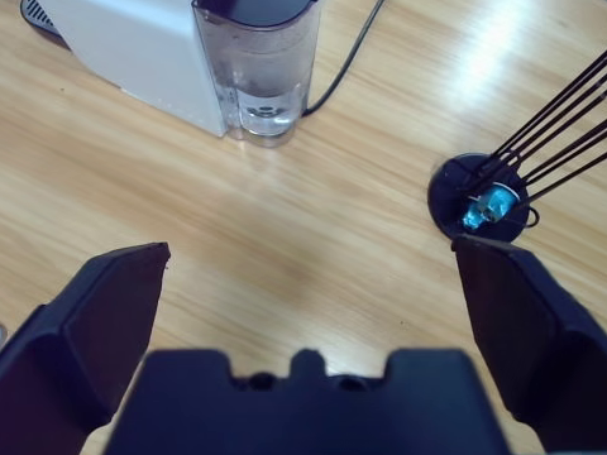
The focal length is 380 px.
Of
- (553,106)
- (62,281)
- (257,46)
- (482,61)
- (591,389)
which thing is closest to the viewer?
(591,389)

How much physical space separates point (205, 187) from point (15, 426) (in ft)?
1.168

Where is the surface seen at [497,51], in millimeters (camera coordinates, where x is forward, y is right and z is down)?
(478, 237, -215)

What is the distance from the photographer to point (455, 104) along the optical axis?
45.3 cm

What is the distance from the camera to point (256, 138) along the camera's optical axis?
40.9 cm

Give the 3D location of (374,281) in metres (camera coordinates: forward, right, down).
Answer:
(0.386, 0.074, 0.056)

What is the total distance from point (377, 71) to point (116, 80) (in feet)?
0.946

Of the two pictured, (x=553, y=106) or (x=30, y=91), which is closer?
(x=553, y=106)

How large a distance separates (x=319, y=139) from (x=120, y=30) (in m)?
0.207

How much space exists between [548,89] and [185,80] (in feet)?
1.376

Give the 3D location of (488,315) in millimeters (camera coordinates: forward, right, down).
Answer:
(97, 49, 23)

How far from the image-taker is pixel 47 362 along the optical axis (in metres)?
0.071

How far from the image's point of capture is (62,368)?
7.3 cm

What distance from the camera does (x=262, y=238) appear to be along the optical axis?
1.290 feet

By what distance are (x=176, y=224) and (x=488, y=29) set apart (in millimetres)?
444

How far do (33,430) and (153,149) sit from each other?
385mm

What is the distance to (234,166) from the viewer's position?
0.415m

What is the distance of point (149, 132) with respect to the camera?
0.421 meters

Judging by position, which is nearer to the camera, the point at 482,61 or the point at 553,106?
the point at 553,106

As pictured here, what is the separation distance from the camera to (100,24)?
0.333m

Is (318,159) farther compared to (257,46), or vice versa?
(318,159)

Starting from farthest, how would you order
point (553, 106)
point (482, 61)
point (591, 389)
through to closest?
point (482, 61)
point (553, 106)
point (591, 389)

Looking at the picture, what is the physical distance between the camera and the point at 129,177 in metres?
0.404
